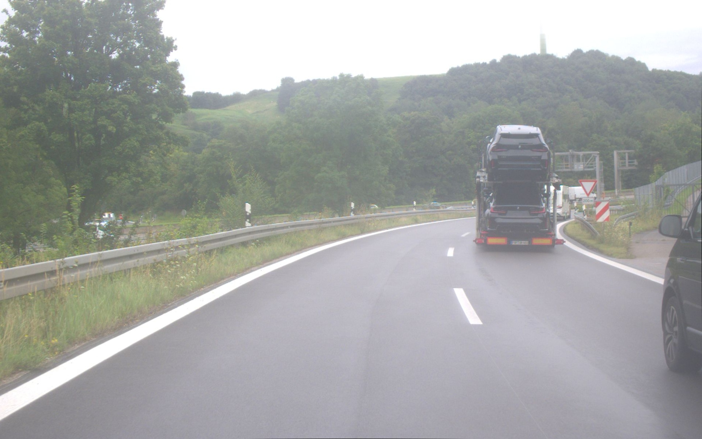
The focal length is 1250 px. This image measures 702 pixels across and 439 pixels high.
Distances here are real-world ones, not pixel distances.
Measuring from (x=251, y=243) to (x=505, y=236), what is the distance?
27.9 feet

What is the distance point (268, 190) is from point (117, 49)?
798 centimetres

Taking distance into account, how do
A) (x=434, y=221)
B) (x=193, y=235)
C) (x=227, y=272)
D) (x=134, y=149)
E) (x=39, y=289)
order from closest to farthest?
(x=39, y=289)
(x=227, y=272)
(x=193, y=235)
(x=134, y=149)
(x=434, y=221)

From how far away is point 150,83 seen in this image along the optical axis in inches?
1448

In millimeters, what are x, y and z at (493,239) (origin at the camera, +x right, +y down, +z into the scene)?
(4092, 692, 35360)

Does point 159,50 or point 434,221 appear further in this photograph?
point 434,221

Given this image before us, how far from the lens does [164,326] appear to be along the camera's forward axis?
14658mm

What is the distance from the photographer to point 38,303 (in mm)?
12879

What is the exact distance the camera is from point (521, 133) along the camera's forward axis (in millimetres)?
35092

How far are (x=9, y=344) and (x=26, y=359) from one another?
3.88 feet

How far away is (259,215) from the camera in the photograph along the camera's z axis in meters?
30.5

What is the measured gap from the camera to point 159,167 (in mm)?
36464

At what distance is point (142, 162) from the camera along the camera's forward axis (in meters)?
36.0

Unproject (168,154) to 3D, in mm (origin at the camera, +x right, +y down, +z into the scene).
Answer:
(-5345, -1788, 37034)

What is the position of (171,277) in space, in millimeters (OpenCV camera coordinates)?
(-2522, 874, 17801)

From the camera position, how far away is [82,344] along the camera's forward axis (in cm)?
1247

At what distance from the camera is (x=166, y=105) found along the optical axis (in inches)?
1440

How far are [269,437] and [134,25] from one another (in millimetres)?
29593

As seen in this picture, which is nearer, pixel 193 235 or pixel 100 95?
pixel 193 235

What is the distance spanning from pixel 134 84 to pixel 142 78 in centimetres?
137

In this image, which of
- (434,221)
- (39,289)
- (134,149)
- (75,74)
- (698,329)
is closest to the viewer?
(698,329)

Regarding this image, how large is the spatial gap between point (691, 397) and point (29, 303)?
6.80 metres

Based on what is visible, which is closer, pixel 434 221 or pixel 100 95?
pixel 100 95
